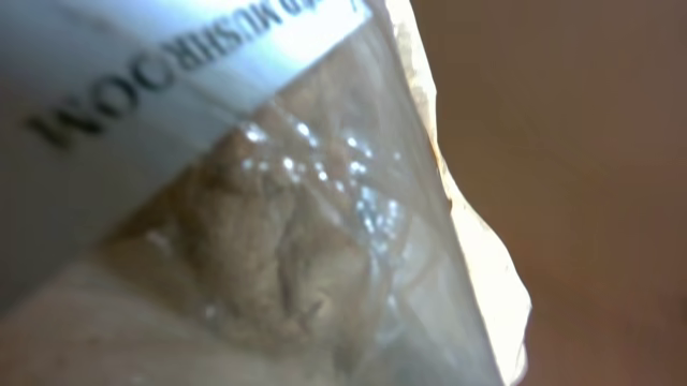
Tell me the distance from the viewpoint to pixel (636, 109). A rough figure will do.
50 cm
Tell me the distance from the viewpoint to pixel (632, 365). A rough figure will do.
74 cm
Tell me the distance from the viewpoint to pixel (555, 82). A rough figure will do.
49 cm
Tell me the distance from the viewpoint to pixel (512, 54). A rough figure will do.
48 cm
Tell me the distance from the viewpoint to pixel (491, 42). A rough figure will do.
47 cm
Tell me the distance from the viewpoint to pixel (643, 325). A rough figure will do.
80 cm
Give me the range from the camera to pixel (547, 286). A rough figure will do.
75 cm
How far apart, point to point, are pixel (547, 286) and pixel (636, 109)? A rough figure will do.
41 cm
